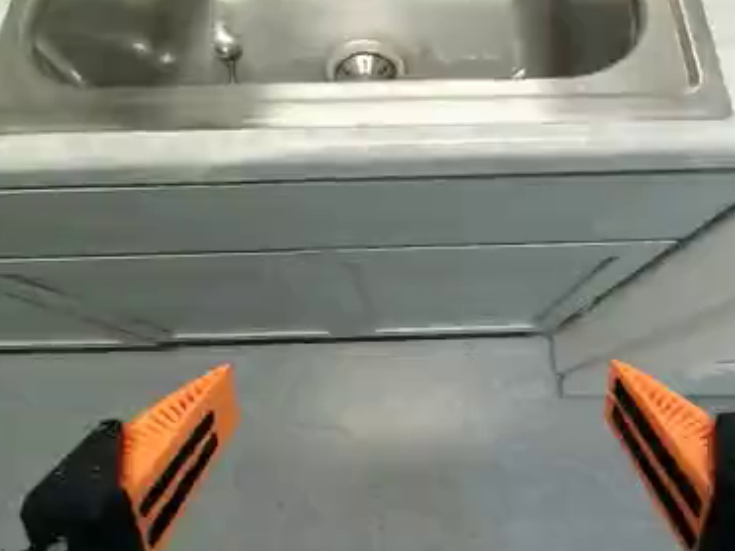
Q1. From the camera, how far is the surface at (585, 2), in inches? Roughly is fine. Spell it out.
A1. Nineteen inches.

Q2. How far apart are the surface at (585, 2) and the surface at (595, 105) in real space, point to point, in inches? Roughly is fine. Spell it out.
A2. Nine inches.

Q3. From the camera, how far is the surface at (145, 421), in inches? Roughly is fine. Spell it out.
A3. Six inches.

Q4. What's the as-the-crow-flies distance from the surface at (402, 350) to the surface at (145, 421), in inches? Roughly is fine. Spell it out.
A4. Forty-one inches.

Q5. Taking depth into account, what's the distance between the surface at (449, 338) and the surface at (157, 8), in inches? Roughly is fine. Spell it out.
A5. Thirty-five inches.

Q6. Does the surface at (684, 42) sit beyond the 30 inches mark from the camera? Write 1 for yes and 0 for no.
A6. 0

